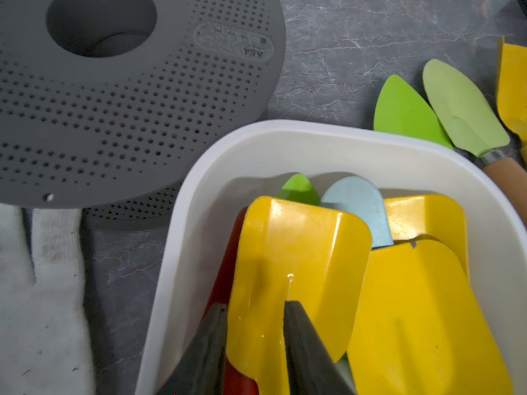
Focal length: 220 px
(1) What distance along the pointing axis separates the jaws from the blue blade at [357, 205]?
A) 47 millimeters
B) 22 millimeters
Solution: A
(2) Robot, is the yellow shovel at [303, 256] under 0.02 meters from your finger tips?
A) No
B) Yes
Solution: A
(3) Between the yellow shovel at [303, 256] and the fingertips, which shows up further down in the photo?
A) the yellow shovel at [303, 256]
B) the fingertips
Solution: B
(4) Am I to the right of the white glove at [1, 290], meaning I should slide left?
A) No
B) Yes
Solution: B
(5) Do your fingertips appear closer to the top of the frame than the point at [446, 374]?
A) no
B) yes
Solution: B
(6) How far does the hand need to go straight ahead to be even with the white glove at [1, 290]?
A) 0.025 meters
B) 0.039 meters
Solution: A
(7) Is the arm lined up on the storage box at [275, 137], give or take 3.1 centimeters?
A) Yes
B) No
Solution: B
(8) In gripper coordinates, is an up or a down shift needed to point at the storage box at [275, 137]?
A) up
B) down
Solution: A
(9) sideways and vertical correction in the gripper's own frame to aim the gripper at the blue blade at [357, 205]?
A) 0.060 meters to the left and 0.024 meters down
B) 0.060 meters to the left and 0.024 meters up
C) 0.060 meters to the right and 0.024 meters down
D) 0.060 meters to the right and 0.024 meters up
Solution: D
